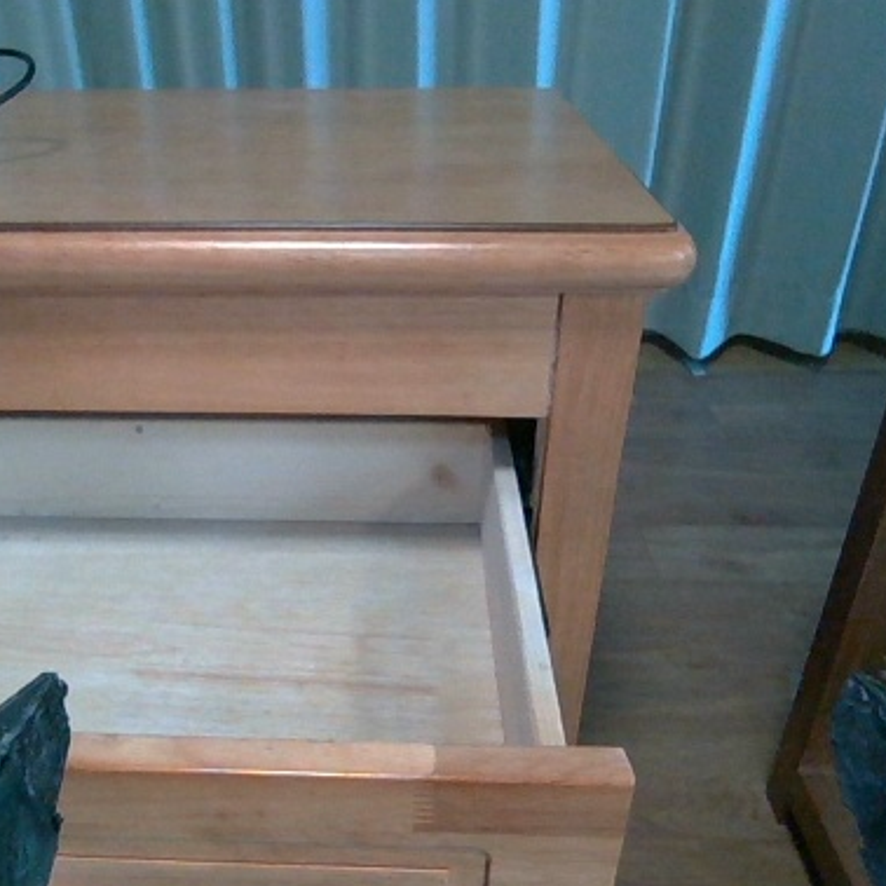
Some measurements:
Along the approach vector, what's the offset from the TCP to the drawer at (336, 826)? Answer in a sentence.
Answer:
The gripper's remaining advance to be level with the drawer at (336, 826) is 11.0 centimeters.
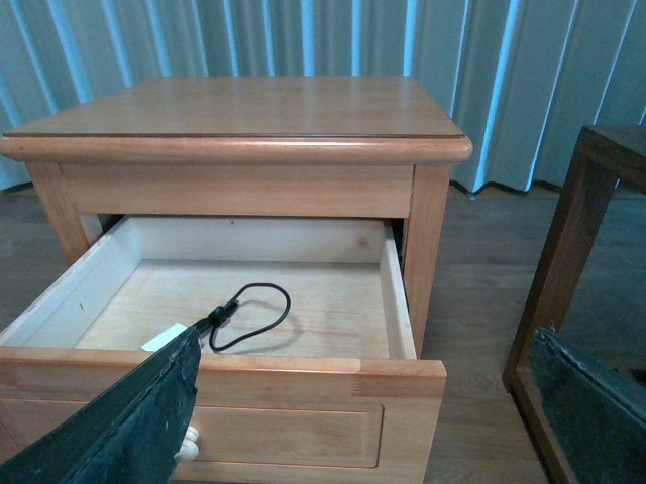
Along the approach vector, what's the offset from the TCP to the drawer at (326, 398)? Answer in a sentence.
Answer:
The gripper's remaining advance to be level with the drawer at (326, 398) is 10.9 centimeters.
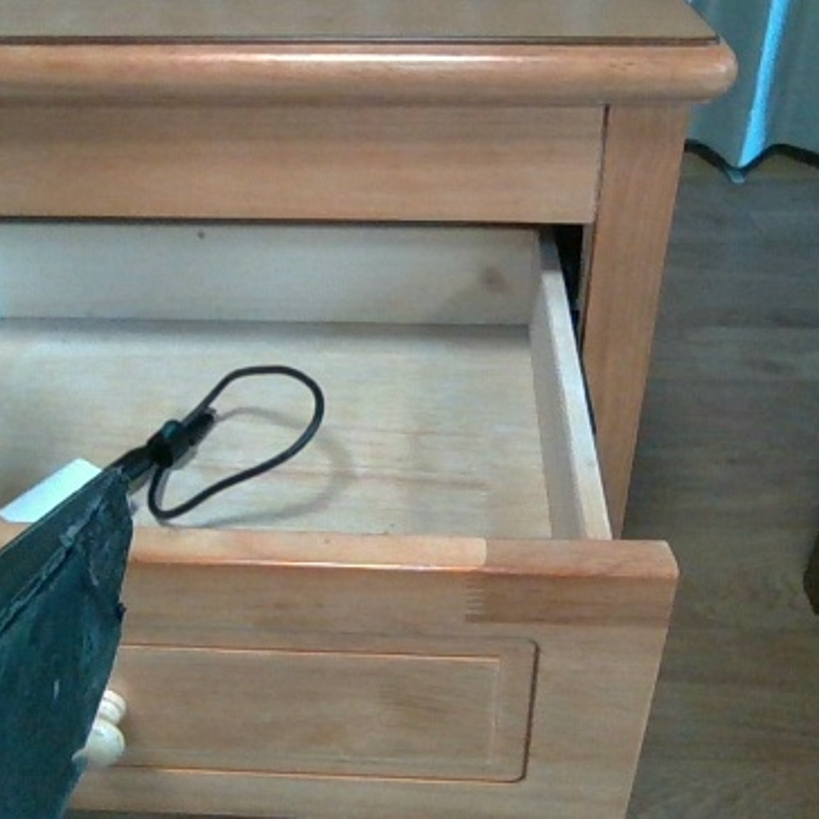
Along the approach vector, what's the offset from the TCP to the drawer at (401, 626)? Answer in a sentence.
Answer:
The gripper's remaining advance to be level with the drawer at (401, 626) is 10.9 centimeters.
